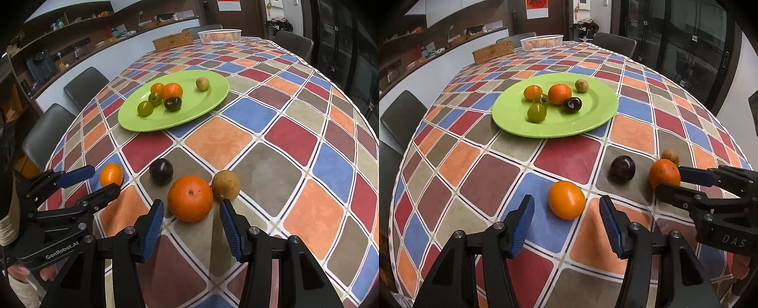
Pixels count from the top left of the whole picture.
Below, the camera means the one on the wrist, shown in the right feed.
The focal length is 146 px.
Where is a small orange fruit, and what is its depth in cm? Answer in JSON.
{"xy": [566, 200], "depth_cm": 11.6}
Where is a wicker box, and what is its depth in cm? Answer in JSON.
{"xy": [493, 50], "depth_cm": 58.0}
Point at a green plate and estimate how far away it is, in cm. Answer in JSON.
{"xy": [592, 118], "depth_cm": 19.2}
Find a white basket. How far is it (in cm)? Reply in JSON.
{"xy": [542, 43], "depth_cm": 59.5}
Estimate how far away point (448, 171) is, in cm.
16.3
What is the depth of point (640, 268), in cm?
4.5
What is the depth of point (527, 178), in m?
0.157
